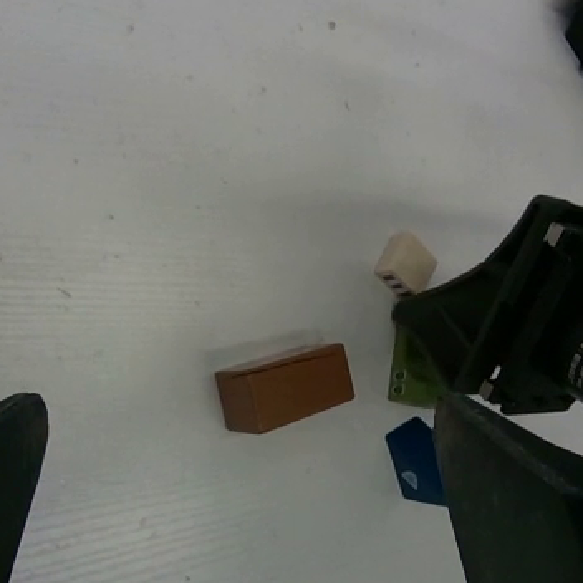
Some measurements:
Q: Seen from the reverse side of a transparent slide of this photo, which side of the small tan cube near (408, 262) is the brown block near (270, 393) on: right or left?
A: right
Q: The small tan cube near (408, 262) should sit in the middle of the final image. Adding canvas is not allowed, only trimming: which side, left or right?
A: left
